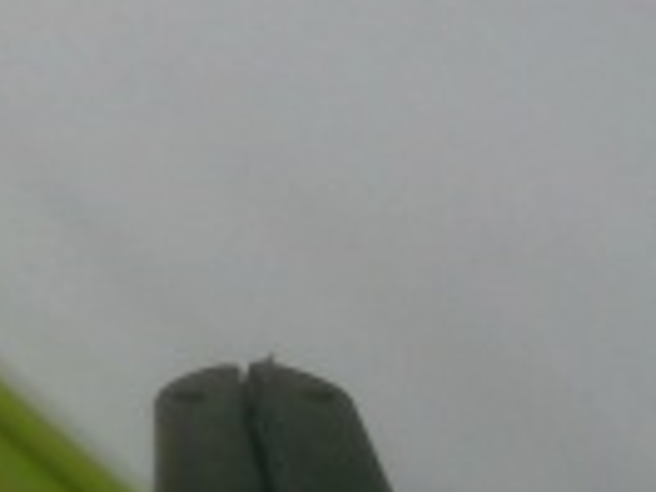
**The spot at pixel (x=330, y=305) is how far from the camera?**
18.3 cm

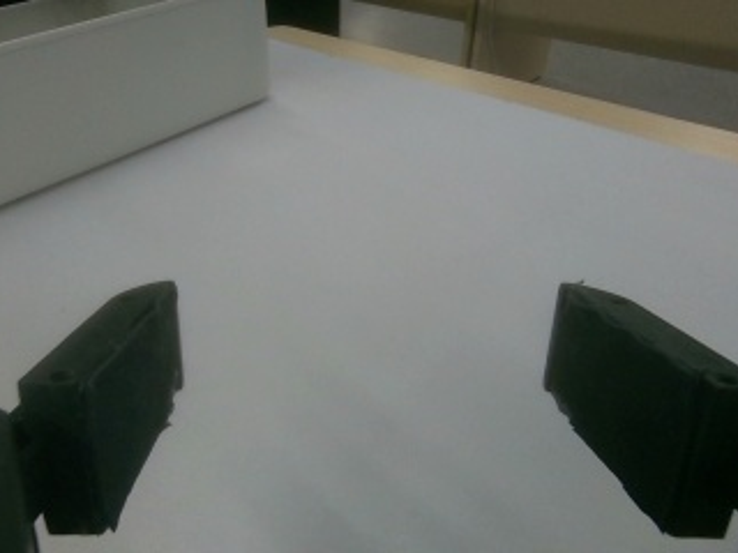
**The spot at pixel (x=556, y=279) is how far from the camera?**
26.2 cm

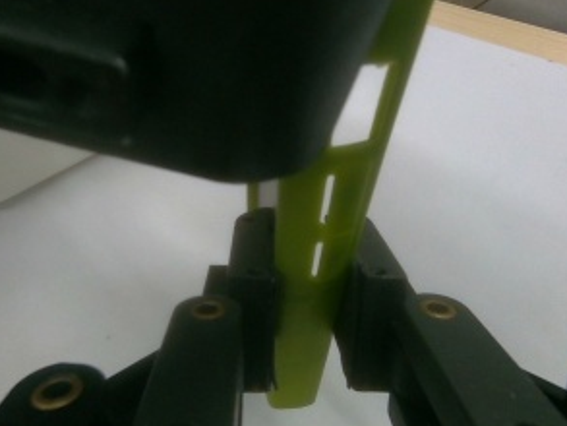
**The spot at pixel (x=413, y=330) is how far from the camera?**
7.0 cm

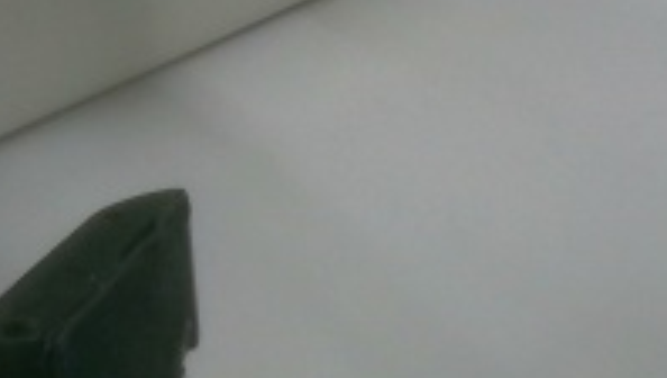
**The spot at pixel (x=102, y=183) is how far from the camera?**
30.6 cm

